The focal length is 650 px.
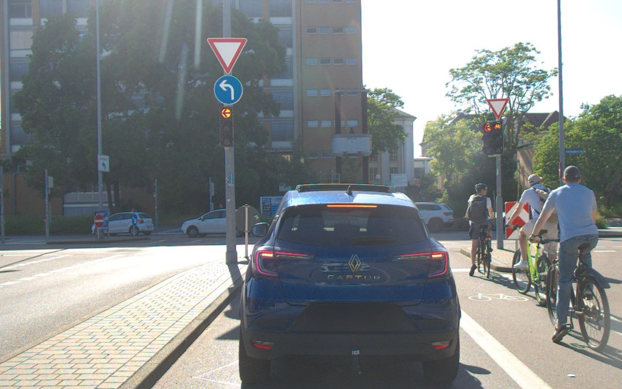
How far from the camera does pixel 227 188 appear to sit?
5343cm

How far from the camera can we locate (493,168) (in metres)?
38.5

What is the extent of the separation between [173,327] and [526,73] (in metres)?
64.6

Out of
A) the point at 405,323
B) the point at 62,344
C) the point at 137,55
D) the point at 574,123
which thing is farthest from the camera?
the point at 137,55

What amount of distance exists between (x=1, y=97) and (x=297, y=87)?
35097mm

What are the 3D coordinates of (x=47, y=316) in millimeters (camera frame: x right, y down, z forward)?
(-3418, 1506, 8694)

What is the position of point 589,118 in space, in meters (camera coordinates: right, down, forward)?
(18.80, -4.90, 43.20)

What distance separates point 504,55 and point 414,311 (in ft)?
219

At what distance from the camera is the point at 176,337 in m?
6.65

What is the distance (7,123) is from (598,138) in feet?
219

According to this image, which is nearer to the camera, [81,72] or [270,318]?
[270,318]

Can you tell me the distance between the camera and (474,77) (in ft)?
235

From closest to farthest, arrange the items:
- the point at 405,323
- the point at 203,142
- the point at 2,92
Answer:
the point at 405,323, the point at 203,142, the point at 2,92

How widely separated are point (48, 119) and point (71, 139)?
10.5ft

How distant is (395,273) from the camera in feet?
15.9

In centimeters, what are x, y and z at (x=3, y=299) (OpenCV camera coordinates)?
(-490, 159, 1072)

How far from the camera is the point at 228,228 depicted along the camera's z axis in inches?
1365

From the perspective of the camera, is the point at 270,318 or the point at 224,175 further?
the point at 224,175

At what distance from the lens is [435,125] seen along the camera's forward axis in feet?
255

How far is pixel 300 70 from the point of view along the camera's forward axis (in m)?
79.7

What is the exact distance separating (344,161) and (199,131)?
1960 cm

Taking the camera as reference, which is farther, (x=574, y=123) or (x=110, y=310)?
(x=574, y=123)

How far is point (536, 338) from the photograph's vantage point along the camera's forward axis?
276 inches
